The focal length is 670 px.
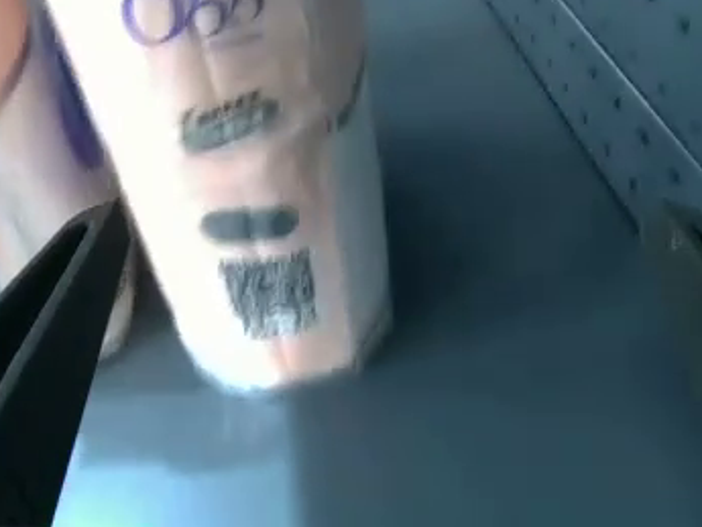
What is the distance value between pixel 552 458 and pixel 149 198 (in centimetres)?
14.7

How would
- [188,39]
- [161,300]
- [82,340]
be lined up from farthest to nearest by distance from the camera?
[161,300] > [188,39] > [82,340]

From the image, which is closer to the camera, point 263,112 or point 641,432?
point 263,112

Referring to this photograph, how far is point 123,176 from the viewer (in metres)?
0.182

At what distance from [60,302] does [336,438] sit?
0.143 m

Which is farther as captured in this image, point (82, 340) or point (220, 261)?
point (220, 261)

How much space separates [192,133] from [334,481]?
0.118 meters

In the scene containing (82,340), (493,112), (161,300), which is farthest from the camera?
(493,112)

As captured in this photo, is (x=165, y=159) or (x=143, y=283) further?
(x=143, y=283)

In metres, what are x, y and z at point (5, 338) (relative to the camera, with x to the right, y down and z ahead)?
(-0.048, 0.011, 0.093)

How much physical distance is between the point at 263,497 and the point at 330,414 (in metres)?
0.035

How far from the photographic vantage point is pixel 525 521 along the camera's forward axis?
0.673 feet

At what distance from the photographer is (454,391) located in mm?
235

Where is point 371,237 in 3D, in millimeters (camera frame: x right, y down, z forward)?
(6, -9, 222)

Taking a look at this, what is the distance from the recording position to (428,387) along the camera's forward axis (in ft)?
0.777

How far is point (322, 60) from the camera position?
0.165m

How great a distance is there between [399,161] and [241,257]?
0.142 m

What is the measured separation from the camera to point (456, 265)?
0.273 metres

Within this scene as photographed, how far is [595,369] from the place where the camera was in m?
0.238

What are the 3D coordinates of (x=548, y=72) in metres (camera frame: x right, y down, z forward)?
(0.100, -0.097, 0.343)

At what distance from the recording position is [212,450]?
22.3 centimetres

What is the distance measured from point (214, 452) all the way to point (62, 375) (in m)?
0.134

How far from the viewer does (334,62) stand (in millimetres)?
169
